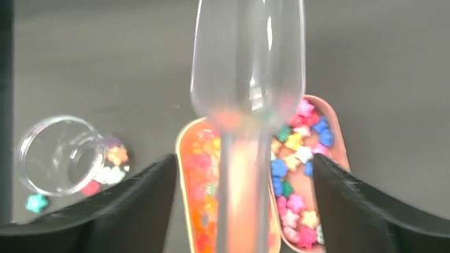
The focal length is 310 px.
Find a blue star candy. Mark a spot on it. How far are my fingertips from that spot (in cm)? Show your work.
Where the fingertips would meet: at (244, 160), depth ≈ 14.9 cm
Blue star candy: at (37, 202), depth ≈ 38.8 cm
Forward = object depth - fingertip depth = 38.8 - 14.9 = 23.9 cm
Right of the fingertips ≈ -26.9 cm
Down from the fingertips ≈ 8.7 cm
Total distance = √(forward² + right² + down²) = √(23.9² + (-26.9)² + 8.7²) = 37.0 cm
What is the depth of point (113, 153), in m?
0.398
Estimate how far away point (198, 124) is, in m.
0.390
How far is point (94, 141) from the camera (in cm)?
41.6
